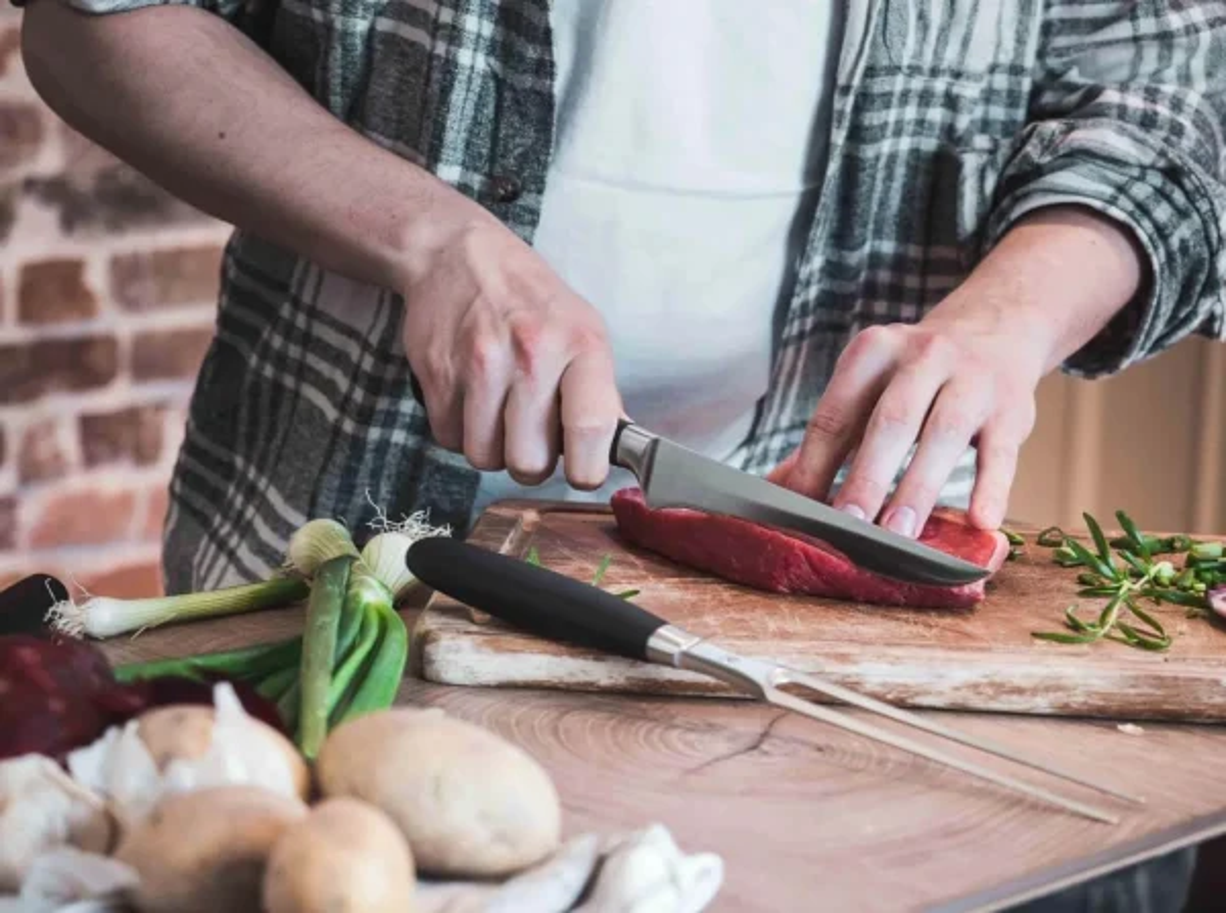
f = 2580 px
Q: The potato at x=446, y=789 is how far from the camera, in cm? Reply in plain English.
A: Relative to the camera, the potato at x=446, y=789 sits at a depth of 84.0 centimeters.
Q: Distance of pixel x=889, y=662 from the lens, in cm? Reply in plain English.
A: Pixel x=889, y=662 has a depth from the camera of 106.5 centimeters.
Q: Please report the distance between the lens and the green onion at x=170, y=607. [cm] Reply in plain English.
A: The green onion at x=170, y=607 appears at a camera distance of 110.9 centimeters.
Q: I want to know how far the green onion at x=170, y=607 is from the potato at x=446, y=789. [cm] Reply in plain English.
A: The segment joining the green onion at x=170, y=607 and the potato at x=446, y=789 has a length of 30.5 centimeters.
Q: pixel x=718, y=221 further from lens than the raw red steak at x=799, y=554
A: Yes.
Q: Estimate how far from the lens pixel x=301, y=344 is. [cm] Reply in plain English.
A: Pixel x=301, y=344 has a depth from the camera of 137.5 centimeters.
